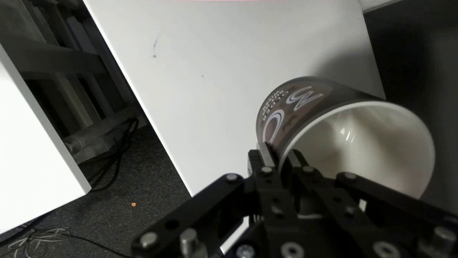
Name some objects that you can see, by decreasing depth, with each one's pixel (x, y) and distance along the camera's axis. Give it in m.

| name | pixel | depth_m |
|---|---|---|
| white cable | [48, 235] | 1.220 |
| black cable | [125, 143] | 0.975 |

